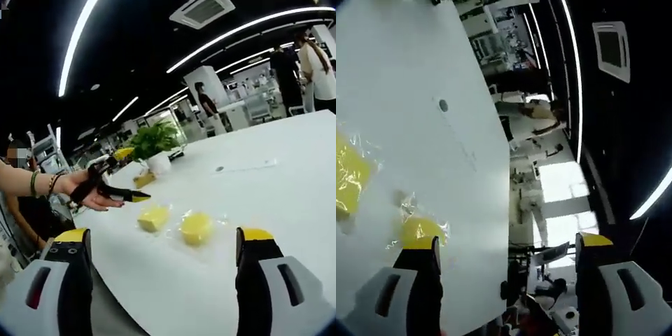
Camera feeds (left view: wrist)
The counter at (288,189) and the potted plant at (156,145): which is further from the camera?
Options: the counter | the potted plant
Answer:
the potted plant
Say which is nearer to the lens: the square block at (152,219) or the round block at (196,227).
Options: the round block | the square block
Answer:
the round block
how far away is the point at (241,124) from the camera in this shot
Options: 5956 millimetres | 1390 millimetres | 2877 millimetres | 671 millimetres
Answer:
2877 millimetres
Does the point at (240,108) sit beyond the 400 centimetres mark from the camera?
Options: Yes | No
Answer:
No
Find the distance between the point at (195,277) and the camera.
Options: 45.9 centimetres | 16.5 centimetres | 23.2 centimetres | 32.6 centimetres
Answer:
23.2 centimetres
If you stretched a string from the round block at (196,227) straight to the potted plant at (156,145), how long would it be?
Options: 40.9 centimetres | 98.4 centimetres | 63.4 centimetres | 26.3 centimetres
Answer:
63.4 centimetres
